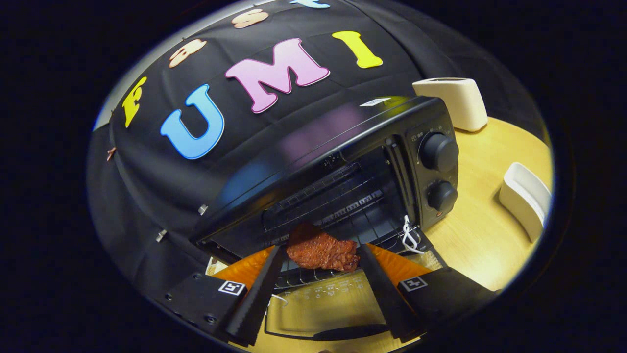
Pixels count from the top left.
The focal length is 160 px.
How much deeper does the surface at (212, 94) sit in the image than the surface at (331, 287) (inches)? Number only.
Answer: 11.0
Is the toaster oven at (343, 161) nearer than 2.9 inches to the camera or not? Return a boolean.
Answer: false
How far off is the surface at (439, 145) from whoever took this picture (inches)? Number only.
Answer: 3.8
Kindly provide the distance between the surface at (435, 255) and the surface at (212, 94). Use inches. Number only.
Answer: 34.4
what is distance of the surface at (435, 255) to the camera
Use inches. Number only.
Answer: 5.7
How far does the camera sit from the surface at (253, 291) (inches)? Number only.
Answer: 2.7
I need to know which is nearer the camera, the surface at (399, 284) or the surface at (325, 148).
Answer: surface at (399, 284)
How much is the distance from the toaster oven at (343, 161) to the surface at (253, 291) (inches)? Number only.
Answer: 4.4
